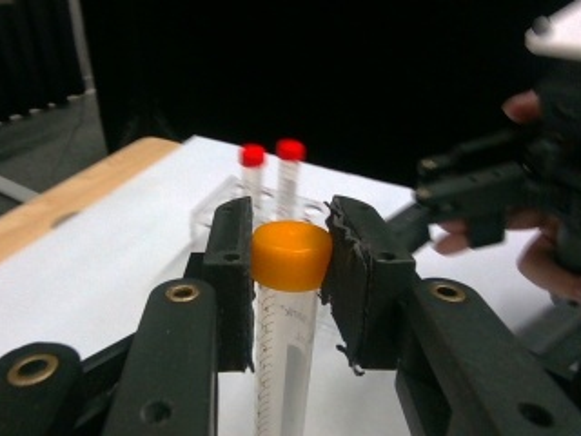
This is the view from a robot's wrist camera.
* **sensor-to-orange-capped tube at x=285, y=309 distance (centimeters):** 10
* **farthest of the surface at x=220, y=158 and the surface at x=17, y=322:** surface at x=220, y=158
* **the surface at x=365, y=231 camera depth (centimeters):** 9
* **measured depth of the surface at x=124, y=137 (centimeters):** 148
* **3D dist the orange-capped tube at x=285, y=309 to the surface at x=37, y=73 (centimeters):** 255
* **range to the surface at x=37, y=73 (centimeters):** 206
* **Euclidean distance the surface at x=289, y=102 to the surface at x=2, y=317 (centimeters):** 94
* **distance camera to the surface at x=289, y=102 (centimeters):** 113
